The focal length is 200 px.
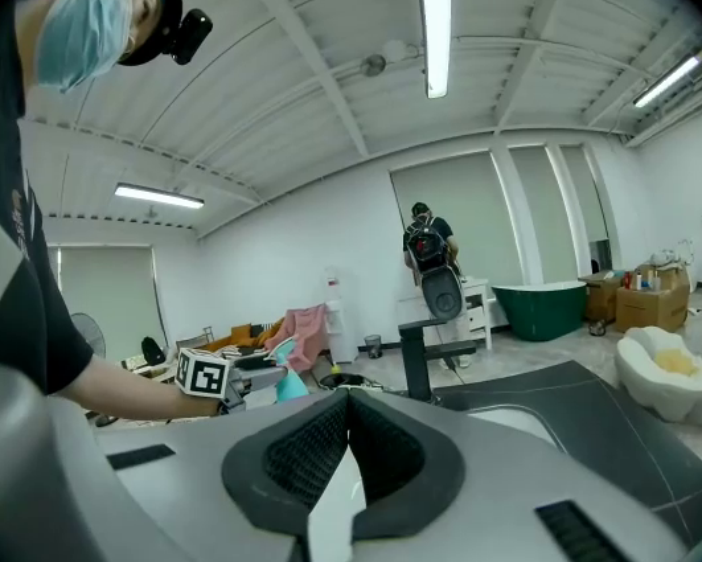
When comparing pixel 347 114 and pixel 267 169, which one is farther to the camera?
pixel 267 169

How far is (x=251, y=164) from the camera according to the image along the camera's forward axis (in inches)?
92.84

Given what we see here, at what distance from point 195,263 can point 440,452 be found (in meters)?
4.817

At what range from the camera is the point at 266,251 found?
128.71 inches

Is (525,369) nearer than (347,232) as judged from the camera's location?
Yes

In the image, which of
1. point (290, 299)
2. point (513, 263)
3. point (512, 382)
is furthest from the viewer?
point (290, 299)

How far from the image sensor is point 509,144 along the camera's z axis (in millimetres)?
2129

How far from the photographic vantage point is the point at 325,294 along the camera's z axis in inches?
105.59

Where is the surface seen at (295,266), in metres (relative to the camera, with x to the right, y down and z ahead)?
(-0.891, -0.237, 3.129)

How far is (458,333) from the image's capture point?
1.900 metres

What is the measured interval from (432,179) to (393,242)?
1.098 metres

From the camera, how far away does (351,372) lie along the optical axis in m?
2.269

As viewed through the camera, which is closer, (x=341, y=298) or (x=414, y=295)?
(x=414, y=295)

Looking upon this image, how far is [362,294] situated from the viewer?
2861 millimetres

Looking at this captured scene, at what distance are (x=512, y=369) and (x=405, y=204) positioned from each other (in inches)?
94.36

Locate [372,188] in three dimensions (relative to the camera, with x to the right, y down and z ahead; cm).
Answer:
(30.9, -135.1, 276.6)

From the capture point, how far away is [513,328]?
203.8cm

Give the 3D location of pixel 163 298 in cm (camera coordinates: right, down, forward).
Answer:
(-344.8, 27.8, 283.4)

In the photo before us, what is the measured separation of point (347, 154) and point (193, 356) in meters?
3.066

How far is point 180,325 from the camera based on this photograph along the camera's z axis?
3.052 meters

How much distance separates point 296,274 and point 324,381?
178.5 centimetres

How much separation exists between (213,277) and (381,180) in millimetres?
3686

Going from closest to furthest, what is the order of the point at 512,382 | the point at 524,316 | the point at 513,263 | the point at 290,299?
1. the point at 512,382
2. the point at 524,316
3. the point at 513,263
4. the point at 290,299
